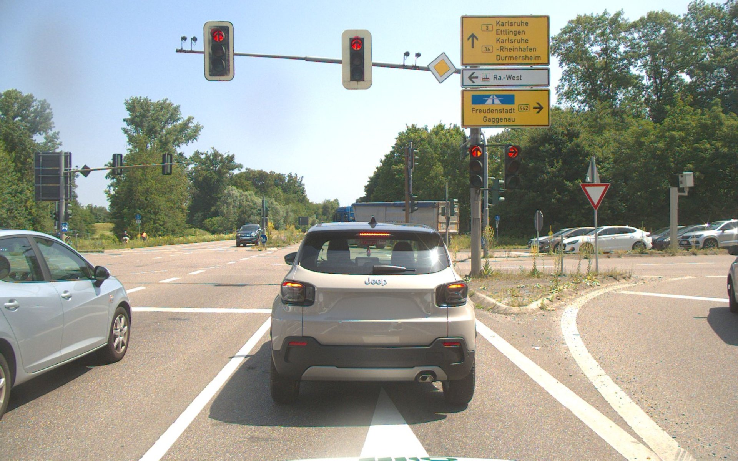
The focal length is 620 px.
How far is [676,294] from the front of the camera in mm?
14103

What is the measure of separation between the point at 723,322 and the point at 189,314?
896 cm

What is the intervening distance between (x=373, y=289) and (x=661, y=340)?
557 centimetres

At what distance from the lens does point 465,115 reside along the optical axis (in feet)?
54.9

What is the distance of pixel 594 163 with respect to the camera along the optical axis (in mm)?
53017

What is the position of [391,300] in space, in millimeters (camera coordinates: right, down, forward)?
(128, 562, 4941)

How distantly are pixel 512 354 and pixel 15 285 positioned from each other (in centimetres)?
538

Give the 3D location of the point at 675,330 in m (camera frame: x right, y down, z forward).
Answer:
(4.54, 1.50, 9.38)

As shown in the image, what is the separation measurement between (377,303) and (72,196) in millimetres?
41242

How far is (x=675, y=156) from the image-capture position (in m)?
49.7

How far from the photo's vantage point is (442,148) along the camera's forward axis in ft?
230

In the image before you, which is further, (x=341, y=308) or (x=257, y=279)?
(x=257, y=279)

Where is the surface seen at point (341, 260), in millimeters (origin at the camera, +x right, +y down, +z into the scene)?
(-266, 255, 4902)

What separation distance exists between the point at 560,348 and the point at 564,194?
48112 millimetres

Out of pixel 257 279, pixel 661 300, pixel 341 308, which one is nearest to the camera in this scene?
pixel 341 308

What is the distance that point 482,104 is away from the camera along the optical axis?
16777mm

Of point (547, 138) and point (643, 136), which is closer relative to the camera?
point (643, 136)

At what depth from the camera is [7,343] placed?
4719 mm

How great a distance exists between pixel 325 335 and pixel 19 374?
7.86 feet

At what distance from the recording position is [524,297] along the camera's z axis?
473 inches

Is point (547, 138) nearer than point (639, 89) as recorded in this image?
Yes

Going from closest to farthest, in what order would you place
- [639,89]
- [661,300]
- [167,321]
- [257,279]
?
1. [167,321]
2. [661,300]
3. [257,279]
4. [639,89]

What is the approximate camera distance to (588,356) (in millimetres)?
7503
